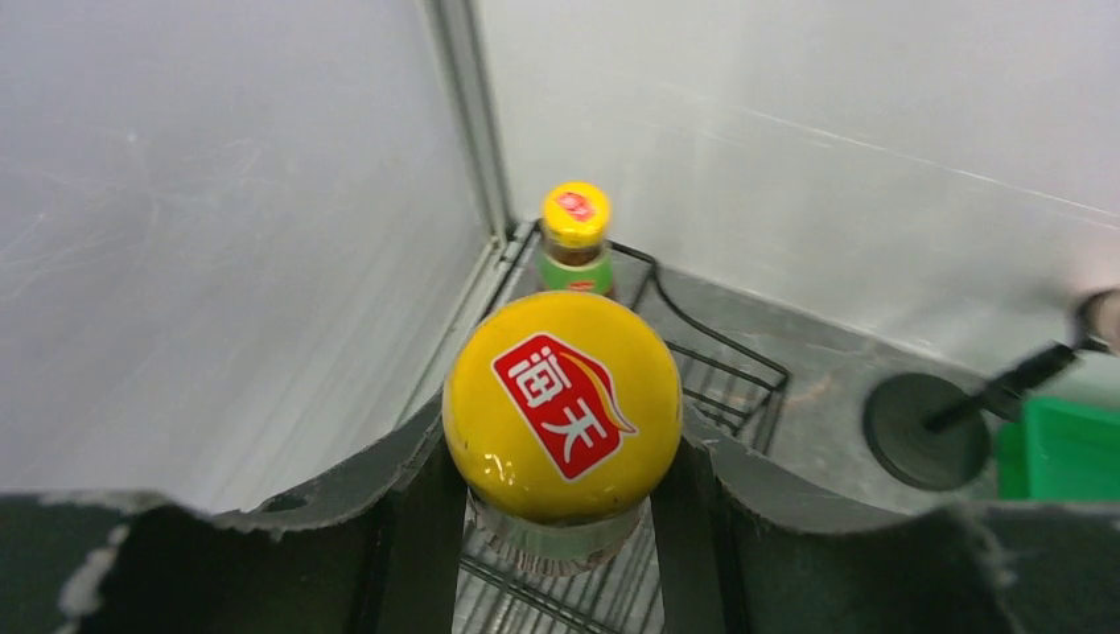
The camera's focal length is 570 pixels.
Question: If the yellow cap at (561, 390) gets picked up only if it is not closer to the camera than the jar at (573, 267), does the yellow cap at (561, 390) get picked up?
Answer: no

Question: Compared with the jar, does the yellow cap at (561, 390) have more room between it and the photo's top edge?
Answer: yes

Question: In a depth image where larger numbers mean farther from the camera, which would have the smaller value, the jar or the yellow cap at (561, 390)?
Answer: the yellow cap

